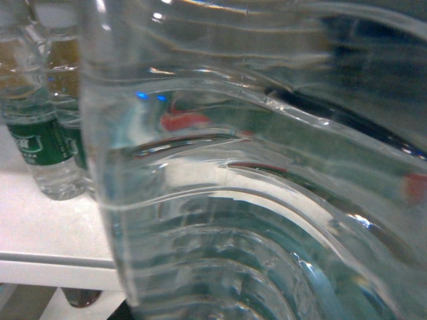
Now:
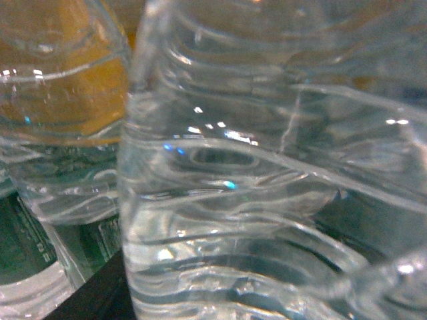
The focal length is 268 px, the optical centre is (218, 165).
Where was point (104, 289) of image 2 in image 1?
on the gripper
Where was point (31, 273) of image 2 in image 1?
[58, 161]
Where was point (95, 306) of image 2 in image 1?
on the gripper
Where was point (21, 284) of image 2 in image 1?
[53, 166]
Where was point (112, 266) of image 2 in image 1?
on the gripper
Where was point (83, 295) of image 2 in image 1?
on the gripper
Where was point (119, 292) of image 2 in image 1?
on the gripper
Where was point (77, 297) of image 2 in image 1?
on the gripper
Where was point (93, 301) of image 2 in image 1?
on the gripper
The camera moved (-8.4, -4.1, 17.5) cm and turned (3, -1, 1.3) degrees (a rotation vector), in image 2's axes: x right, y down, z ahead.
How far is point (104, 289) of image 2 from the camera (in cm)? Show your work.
Same point in image 1: it moves with the camera, so can't triangulate
Depth by eye: about 6.7 cm
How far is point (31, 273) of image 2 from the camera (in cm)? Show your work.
Same point in image 1: (58, 161)
Lens distortion: small
Without the rotation = (58, 161) rotated by (-3, 1, -1.3) degrees = (64, 179)
Parallax in y = 179 - 273 = -94 px
Pixels from centre = 179 - 165 = 14 px
Depth = (focal length * move down - pixels from centre * move ahead) / parallax = (268 * (-4.1) - 14 * 17.5) / (-94) = (-1098.8 - 245) / (-94) = -1343.8 / (-94) = 14.3 cm
